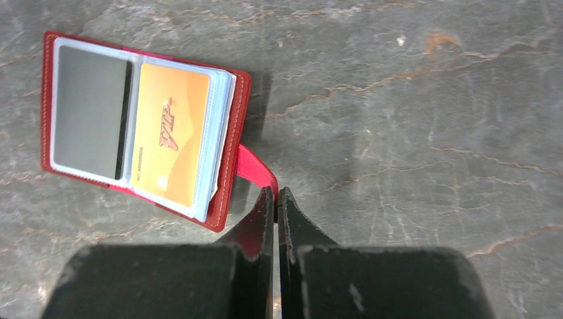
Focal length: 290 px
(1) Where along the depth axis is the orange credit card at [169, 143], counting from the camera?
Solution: 18.5 cm
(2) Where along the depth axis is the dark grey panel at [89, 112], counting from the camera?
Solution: 20.0 cm
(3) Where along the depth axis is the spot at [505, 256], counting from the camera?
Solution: 18.2 cm
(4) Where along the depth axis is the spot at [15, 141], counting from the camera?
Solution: 22.7 cm
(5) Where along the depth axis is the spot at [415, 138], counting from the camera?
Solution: 17.8 cm
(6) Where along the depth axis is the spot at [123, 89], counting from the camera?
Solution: 19.2 cm
